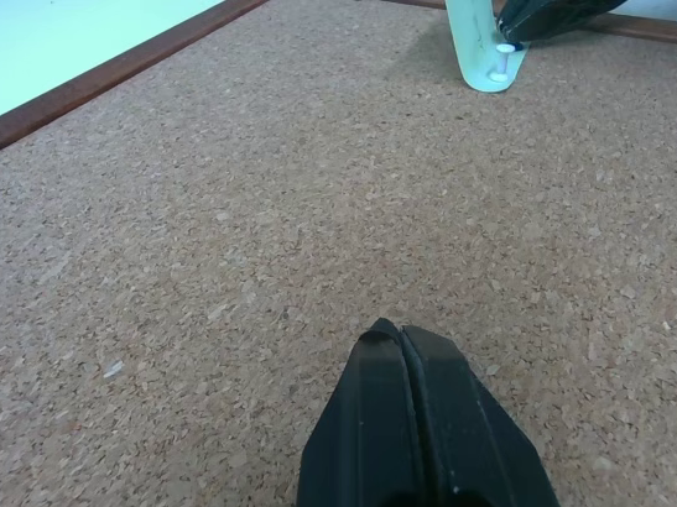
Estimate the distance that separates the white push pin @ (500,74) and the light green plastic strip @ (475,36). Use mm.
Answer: 18 mm
